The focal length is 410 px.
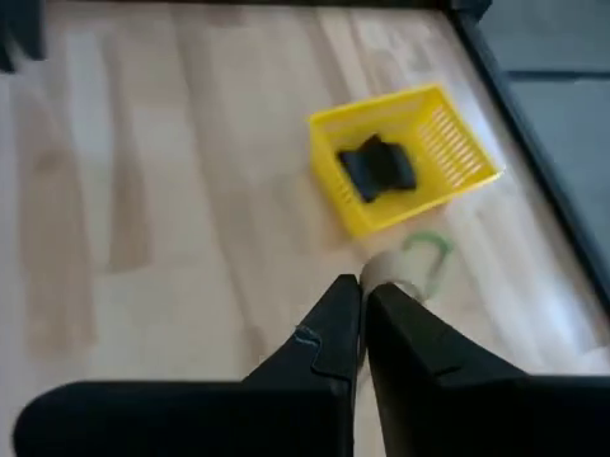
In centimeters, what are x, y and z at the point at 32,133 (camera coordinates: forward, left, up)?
(34.2, 21.8, 7.6)

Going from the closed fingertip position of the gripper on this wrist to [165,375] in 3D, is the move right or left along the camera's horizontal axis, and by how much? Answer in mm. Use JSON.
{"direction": "left", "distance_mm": 113}

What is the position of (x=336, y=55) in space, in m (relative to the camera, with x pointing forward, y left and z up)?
(0.458, -0.035, 0.193)

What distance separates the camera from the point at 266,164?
1.247 ft

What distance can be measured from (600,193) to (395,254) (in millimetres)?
1818

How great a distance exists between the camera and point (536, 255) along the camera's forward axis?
411 mm

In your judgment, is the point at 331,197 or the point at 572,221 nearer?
the point at 331,197

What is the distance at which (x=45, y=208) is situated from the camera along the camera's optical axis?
32.0cm

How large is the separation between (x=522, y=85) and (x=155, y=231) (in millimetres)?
2046

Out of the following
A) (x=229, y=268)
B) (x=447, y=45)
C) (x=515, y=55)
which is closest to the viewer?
(x=229, y=268)

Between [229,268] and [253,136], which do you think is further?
[253,136]

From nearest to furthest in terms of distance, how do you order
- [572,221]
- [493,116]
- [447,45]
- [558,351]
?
1. [558,351]
2. [572,221]
3. [493,116]
4. [447,45]

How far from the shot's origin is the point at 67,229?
1.043 ft

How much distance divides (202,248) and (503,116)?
0.381 metres

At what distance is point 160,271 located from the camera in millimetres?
321

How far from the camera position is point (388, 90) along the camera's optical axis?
1.491 feet

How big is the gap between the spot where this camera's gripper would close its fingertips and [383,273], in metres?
0.258

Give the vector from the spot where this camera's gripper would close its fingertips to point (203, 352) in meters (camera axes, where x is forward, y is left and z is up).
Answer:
(0.196, 0.090, -0.072)

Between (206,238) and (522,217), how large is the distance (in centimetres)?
32.4

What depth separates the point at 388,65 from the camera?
47.1cm

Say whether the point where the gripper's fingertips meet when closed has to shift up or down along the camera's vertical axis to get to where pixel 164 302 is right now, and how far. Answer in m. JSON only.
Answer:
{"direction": "down", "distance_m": 0.037}

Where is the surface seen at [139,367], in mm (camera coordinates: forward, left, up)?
(291, 113, -96)

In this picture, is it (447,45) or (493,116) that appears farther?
(447,45)

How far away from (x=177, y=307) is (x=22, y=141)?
0.183 meters

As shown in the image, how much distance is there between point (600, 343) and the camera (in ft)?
1.266

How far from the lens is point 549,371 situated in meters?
0.361

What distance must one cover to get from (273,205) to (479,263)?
205 millimetres
